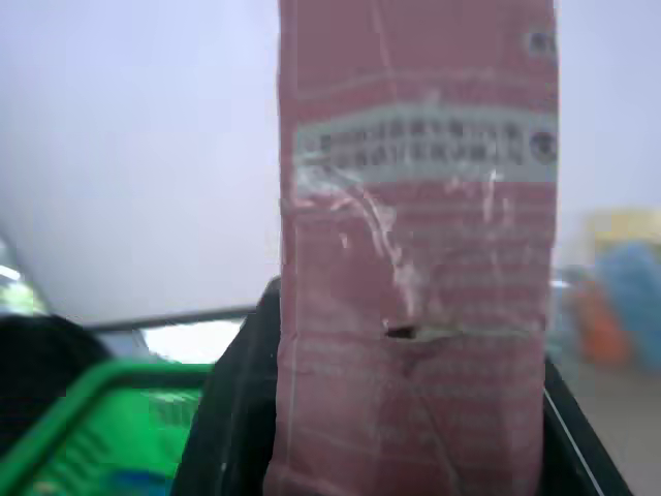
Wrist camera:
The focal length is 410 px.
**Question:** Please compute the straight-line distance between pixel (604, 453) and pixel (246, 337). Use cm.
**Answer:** 5.9 centimeters

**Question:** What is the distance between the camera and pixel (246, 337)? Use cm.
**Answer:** 6.7 centimeters

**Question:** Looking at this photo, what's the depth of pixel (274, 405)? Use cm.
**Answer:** 6.0 centimeters

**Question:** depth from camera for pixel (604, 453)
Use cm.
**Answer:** 6.2 centimeters

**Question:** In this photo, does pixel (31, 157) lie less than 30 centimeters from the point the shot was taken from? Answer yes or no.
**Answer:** No

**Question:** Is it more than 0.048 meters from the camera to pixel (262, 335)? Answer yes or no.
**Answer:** Yes

